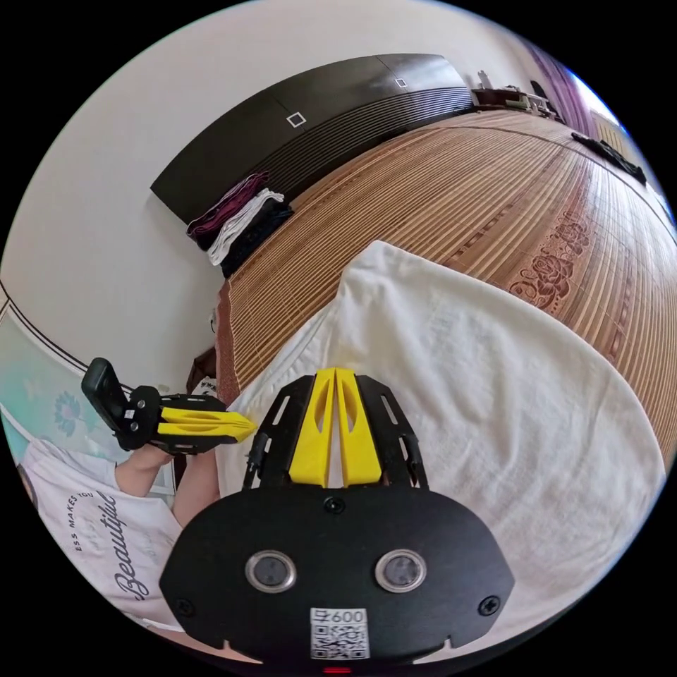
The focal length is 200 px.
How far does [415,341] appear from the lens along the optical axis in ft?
0.630

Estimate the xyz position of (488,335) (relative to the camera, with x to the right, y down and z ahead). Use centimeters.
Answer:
(13.9, -1.2, 15.4)

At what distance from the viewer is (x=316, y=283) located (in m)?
0.350

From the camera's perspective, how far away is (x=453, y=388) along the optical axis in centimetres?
15.3

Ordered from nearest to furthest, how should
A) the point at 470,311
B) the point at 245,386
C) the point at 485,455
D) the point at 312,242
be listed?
the point at 485,455, the point at 470,311, the point at 245,386, the point at 312,242

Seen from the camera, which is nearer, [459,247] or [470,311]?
[470,311]

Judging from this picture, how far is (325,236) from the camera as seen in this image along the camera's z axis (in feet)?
1.371

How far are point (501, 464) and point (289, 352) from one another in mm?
284

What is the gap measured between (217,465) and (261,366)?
0.202 metres

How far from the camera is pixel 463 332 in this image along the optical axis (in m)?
0.169

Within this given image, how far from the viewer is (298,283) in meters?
0.387

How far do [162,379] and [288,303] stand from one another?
220.4cm

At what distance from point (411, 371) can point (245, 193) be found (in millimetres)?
807

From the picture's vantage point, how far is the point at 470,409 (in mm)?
138

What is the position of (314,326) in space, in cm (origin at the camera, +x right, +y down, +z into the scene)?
(-3.4, -3.2, 28.7)

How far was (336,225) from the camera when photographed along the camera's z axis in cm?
42.0

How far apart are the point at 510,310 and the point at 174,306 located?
6.241 ft

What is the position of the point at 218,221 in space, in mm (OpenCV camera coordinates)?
(-421, -447, 541)

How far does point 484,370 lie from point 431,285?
0.116m

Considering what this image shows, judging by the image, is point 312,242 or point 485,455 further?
point 312,242

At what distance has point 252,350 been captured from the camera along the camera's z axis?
0.363 meters

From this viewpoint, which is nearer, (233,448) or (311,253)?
(233,448)

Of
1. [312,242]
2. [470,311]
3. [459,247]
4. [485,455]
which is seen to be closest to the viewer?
[485,455]
